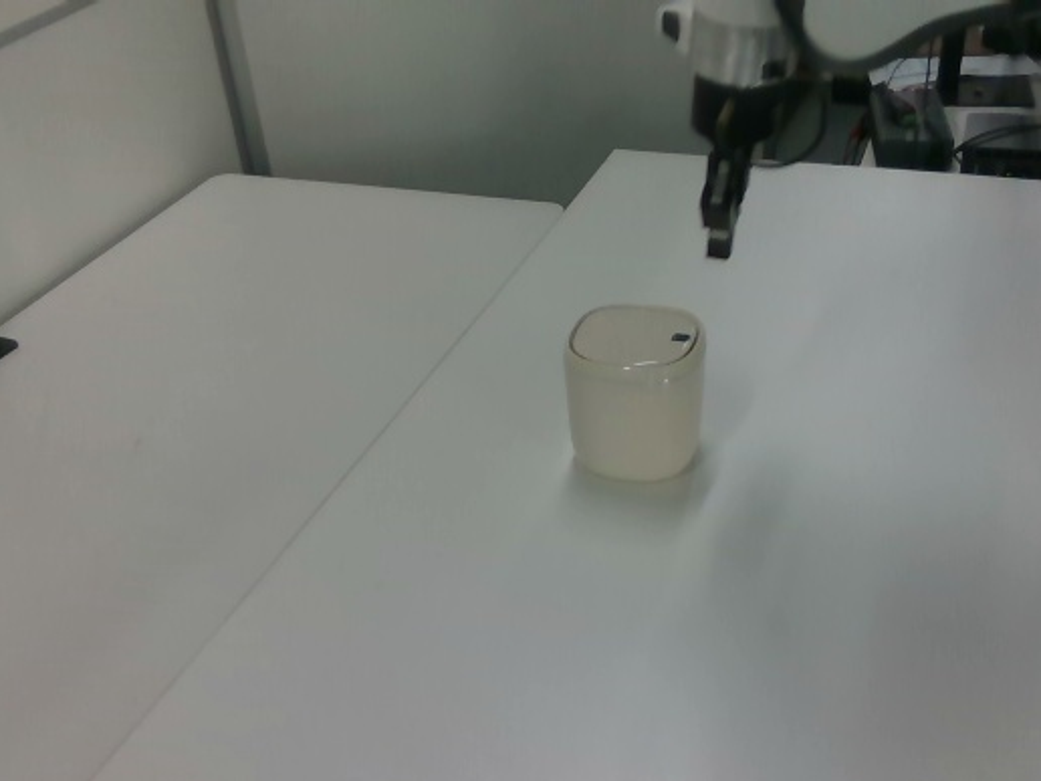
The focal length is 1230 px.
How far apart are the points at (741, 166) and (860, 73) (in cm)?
19.0
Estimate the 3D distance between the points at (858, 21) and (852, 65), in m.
0.035
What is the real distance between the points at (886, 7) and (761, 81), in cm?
16.5
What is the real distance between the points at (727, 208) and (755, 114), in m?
0.079
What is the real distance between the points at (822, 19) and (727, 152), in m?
0.198
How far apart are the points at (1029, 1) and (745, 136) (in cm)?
25.8
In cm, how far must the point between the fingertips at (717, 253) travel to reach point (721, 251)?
1.9
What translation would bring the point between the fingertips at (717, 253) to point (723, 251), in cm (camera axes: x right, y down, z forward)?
0.3, 0.2, -1.9
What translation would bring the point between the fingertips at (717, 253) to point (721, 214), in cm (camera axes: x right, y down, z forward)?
-0.9, -1.6, -8.8
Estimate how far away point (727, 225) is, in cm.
106.9
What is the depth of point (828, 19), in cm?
83.2
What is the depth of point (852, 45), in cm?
84.0
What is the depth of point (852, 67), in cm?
85.8
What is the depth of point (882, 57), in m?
0.849
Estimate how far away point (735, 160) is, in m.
1.029
